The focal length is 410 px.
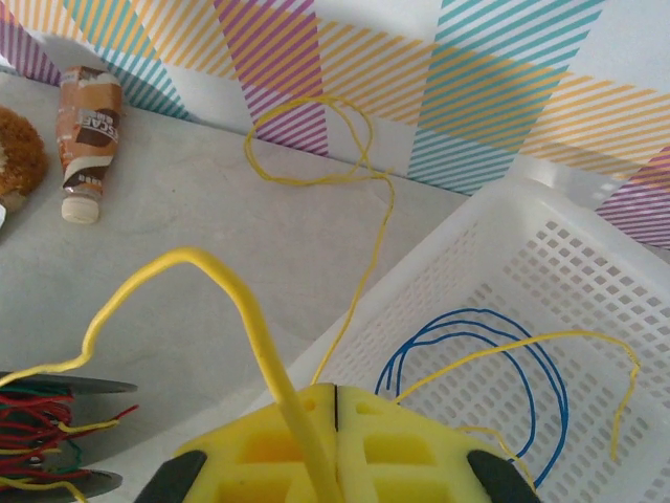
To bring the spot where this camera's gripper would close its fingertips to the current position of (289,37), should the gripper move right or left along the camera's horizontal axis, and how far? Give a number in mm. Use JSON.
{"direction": "left", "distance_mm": 33}

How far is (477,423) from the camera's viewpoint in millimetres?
333

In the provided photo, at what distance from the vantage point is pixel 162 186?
44.6cm

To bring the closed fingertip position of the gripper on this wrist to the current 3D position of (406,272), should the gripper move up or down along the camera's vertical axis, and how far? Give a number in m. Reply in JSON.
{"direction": "up", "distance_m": 0.021}

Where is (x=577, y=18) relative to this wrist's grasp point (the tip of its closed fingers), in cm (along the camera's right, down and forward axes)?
(14.0, -16.9, 14.0)

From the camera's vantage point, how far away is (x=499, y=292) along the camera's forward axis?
0.371 meters

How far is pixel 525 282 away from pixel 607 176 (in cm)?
10.7

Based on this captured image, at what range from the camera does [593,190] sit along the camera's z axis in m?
0.351

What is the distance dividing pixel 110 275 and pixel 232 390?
6.86 inches

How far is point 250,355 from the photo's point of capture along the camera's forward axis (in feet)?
1.227

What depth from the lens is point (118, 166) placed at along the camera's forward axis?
460mm

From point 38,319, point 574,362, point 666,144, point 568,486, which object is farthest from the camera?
point 38,319

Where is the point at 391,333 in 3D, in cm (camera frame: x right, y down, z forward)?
(4.8, 6.4, 32.4)

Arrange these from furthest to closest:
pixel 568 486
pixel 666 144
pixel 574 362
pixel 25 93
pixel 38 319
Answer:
pixel 25 93 → pixel 38 319 → pixel 574 362 → pixel 568 486 → pixel 666 144

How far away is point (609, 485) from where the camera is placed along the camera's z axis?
1.019 ft

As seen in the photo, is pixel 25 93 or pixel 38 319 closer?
pixel 38 319

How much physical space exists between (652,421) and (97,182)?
548mm

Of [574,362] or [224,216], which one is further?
[224,216]

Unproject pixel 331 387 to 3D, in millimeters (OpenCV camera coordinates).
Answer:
(0, 29, 88)

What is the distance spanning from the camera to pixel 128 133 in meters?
0.476

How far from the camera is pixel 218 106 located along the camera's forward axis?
44.1 cm

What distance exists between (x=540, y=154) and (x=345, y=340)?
0.735 ft

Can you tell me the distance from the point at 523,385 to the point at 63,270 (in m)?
0.451

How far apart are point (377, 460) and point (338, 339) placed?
0.194 metres

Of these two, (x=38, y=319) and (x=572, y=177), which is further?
(x=38, y=319)

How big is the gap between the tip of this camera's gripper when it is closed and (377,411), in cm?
1.8

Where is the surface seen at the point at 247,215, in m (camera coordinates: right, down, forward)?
(-0.085, -0.039, 0.427)
